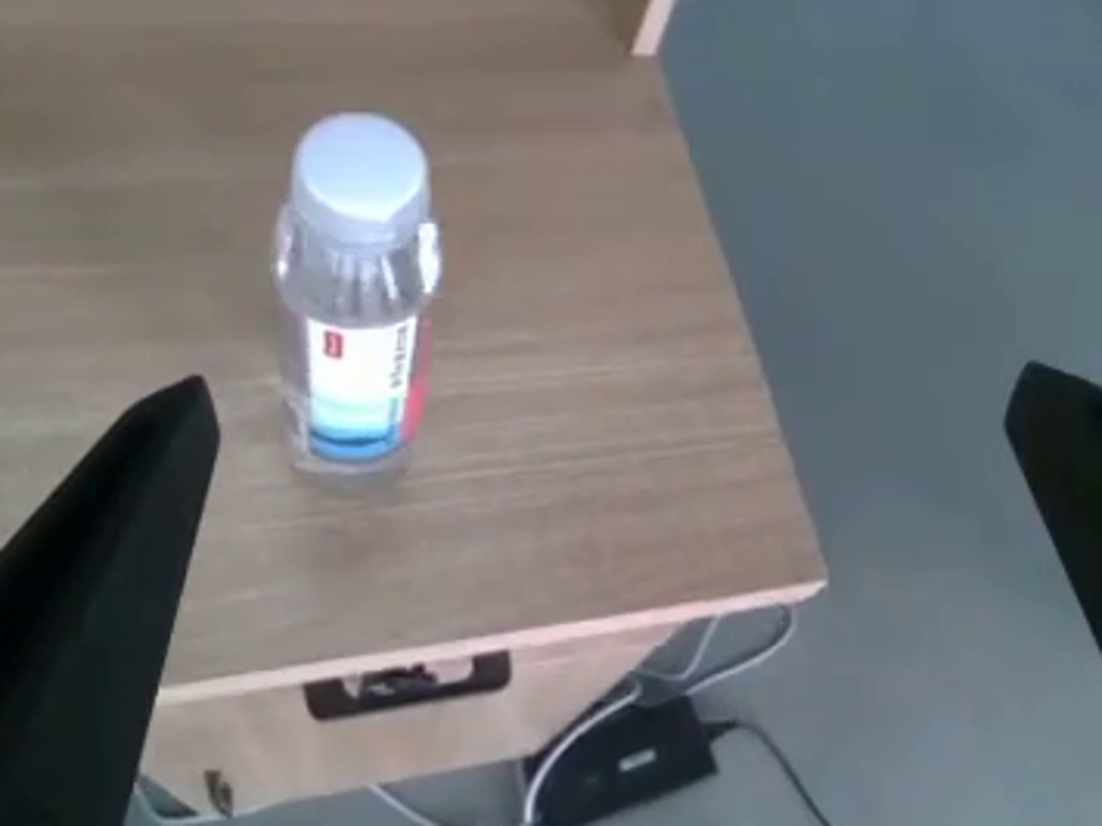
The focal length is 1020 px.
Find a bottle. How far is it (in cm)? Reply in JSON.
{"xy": [355, 225], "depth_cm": 32.4}
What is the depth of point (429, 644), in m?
0.439
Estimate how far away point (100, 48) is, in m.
0.509
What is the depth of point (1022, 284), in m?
1.579
